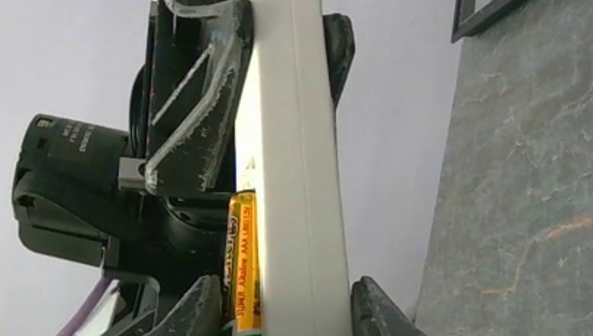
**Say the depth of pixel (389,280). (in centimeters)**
77.3

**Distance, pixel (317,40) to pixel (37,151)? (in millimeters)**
189

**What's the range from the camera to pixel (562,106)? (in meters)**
0.477

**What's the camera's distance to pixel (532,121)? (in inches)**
20.5

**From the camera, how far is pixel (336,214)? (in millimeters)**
140

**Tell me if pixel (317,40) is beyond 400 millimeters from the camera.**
no

